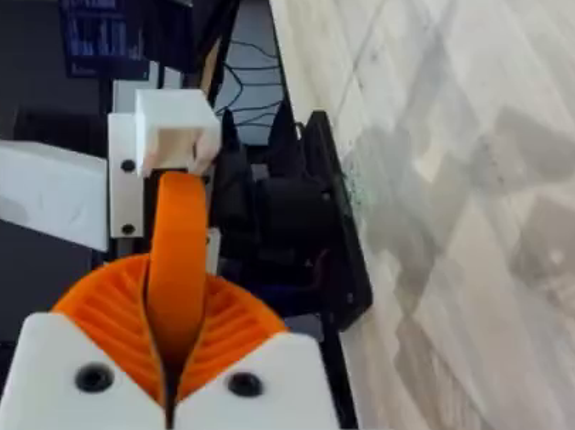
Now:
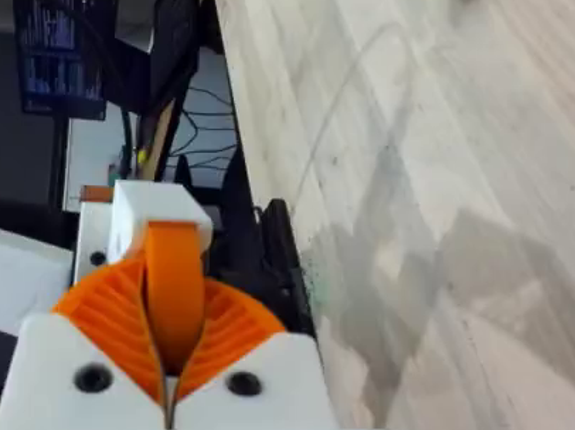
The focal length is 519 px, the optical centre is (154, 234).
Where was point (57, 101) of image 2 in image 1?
[101, 63]
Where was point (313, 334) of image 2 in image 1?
[356, 237]
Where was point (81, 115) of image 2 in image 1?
[125, 76]
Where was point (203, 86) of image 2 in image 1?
[246, 40]
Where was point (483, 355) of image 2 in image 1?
[524, 212]
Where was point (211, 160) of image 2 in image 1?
[258, 117]
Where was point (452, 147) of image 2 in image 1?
[494, 10]
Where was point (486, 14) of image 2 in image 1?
out of view
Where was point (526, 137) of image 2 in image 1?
out of view
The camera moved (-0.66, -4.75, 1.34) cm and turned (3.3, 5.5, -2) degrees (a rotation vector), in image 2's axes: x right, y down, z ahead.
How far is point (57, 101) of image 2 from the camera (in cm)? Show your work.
Same point in image 1: (101, 63)
Lens distortion: small
With the camera's turn undone = (101, 63) rotated by (-3.3, -5.5, 2) degrees = (57, 91)
Shift in y = 91 - 101 = -10 px
Pixels from centre = 91 - 234 = -143 px
Depth = (focal length × move down - pixels from centre × move ahead) / shift = (519 × (-4.75) - (-143) × 1.34) / (-10) = (-2465.25 - (-191.62)) / (-10) = -2273.63 / (-10) = 227.4 cm
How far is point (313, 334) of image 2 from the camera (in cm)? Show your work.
Same point in image 1: (356, 237)
Lens distortion: small
With the camera's turn undone = (356, 237) rotated by (-3.3, -5.5, 2) degrees = (300, 272)
Shift in y = 272 - 334 = -62 px
Pixels from centre = 272 - 234 = 38 px
Depth = (focal length × move down - pixels from centre × move ahead) / shift = (519 × (-4.75) - 38 × 1.34) / (-62) = (-2465.25 - 50.92) / (-62) = -2516.17 / (-62) = 40.6 cm
